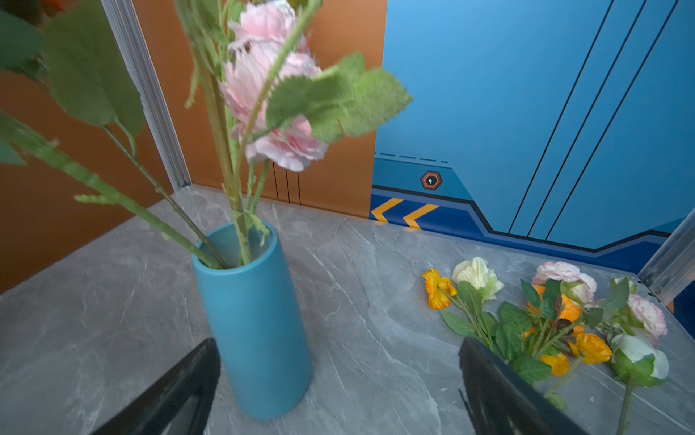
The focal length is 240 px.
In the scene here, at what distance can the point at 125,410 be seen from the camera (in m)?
0.063

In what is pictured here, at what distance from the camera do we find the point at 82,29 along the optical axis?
6.84 inches

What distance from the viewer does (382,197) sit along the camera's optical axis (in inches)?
24.20

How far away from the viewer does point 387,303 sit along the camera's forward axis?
0.421 m

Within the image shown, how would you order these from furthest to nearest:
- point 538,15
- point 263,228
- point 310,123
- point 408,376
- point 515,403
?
point 538,15 > point 408,376 > point 263,228 > point 310,123 > point 515,403

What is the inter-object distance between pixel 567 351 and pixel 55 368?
2.309ft

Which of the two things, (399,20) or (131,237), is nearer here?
(399,20)

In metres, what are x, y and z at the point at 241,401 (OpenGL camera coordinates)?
(-0.109, -0.200, -0.272)

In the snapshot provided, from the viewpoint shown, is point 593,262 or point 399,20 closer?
point 399,20

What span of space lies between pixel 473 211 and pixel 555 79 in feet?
0.857

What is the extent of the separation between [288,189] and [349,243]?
25.9cm

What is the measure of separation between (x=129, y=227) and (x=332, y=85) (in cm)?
70.1

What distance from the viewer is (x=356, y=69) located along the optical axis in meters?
0.098

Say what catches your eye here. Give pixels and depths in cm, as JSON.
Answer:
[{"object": "blue vase", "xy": [256, 320], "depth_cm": 20.7}]

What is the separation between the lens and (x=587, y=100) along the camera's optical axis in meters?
0.408

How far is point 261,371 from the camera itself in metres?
0.237

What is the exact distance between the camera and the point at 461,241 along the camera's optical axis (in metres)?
0.556

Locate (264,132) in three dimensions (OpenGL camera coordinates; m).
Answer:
(-0.040, 0.039, -0.132)
